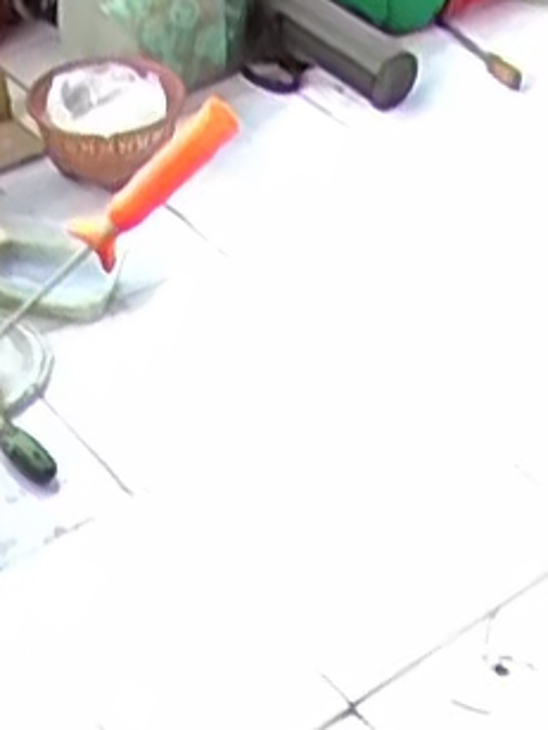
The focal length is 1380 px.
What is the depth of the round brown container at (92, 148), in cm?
183.4
